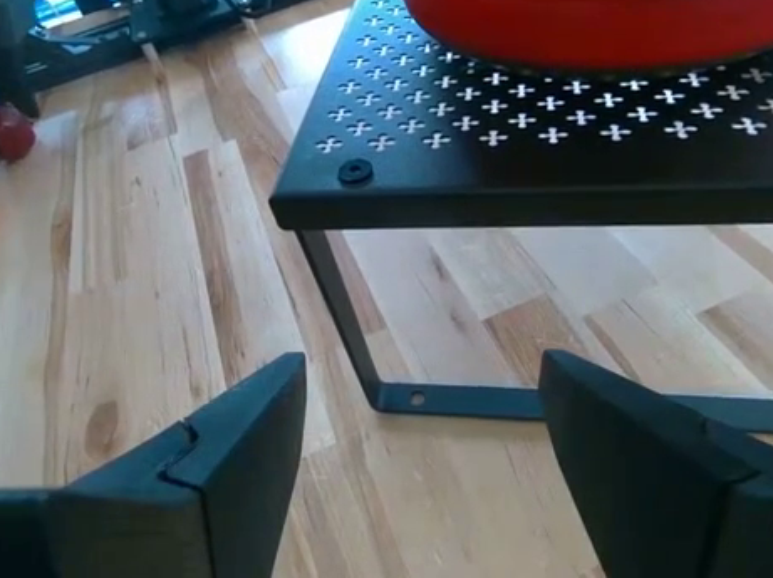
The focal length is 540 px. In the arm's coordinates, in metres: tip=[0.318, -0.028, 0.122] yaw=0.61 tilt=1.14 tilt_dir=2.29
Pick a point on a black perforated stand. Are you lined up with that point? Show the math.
Black perforated stand: at (446, 143)
Spot straight below the gripper: (487, 563)
Error right in the picture ≈ 0.008 m (as if seen from straight overhead; perspective puts the point's pixel left of the landing spot)
Error up in the picture ≈ 0.071 m
Picture right, in the arm's axes = (cos(yaw), sin(yaw)) = (cos(0.61), sin(0.61)) = (0.820, 0.573)
Picture up, in the arm's axes = (-sin(yaw), cos(yaw)) = (-0.573, 0.820)
Move = error right × picture right + error up × picture up = 0.008 × (0.820, 0.573) + 0.071 × (-0.573, 0.820) = (-0.034, 0.063) m
Goal = tip + move = (0.318, -0.028) + (-0.034, 0.063) = (0.284, 0.035) m
Length of the move = √((-0.034)² + 0.063²) = 0.072 m
Lined up (within 0.02 m)? 0.072 ≥ 0.02, so no
